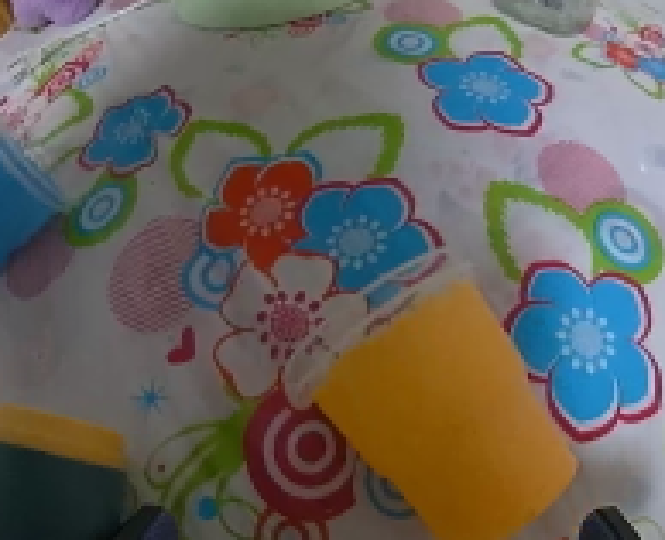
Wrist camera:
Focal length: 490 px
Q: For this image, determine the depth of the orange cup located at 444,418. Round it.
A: 5 in.
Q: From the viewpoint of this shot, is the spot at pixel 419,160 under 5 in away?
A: No.
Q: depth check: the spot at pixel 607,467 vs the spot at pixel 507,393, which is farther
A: The spot at pixel 607,467.
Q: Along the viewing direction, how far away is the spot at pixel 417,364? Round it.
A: 5 in.
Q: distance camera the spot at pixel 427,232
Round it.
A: 9 in.
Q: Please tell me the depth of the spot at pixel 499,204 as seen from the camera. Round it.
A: 9 in.
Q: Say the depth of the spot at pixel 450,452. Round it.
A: 5 in.
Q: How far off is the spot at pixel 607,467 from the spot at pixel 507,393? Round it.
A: 3 in.
